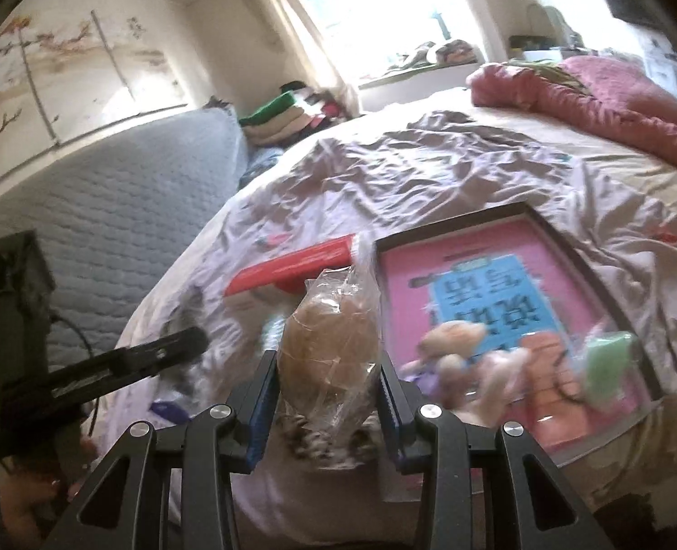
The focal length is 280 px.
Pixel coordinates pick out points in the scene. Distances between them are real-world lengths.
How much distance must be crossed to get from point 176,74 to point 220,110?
20.42 inches

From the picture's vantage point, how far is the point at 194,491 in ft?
0.137

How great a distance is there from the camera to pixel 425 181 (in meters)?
0.515

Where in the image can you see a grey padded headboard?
(85, 211)

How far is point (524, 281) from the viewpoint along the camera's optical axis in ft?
0.806

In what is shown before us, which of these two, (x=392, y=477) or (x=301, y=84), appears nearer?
(x=392, y=477)

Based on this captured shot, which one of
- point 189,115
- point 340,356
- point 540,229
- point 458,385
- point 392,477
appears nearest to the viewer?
point 340,356

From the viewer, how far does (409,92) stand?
2.348m

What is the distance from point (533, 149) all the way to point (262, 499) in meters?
0.753

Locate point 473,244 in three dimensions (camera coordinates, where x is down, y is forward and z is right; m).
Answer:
(-0.038, 0.317, 0.167)

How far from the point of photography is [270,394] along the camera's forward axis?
0.090 meters

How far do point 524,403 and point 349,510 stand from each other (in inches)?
6.09

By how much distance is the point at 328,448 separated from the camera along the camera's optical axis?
165mm

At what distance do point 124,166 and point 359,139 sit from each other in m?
0.824

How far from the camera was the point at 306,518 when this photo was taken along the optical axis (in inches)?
6.19

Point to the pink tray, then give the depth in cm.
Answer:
(425, 284), 30.3 cm

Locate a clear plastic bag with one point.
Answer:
(329, 338)

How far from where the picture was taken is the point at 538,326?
7.98 inches

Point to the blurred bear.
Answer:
(452, 343)

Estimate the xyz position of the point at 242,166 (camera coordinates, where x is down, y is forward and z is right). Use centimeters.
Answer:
(-62.6, 144.9, -54.2)

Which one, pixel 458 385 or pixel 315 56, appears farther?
pixel 315 56
